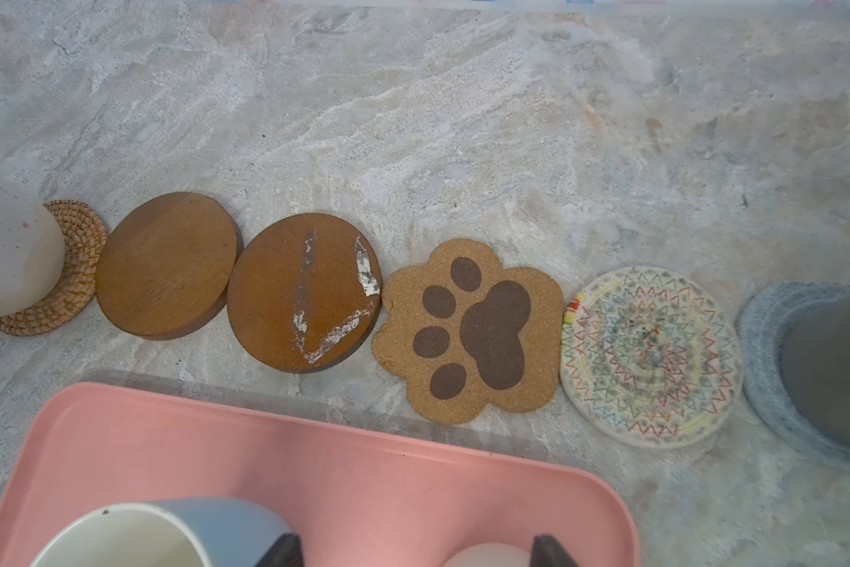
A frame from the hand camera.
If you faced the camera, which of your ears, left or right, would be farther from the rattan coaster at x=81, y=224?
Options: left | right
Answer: left
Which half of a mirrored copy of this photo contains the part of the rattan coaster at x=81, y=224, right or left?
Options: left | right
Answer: right
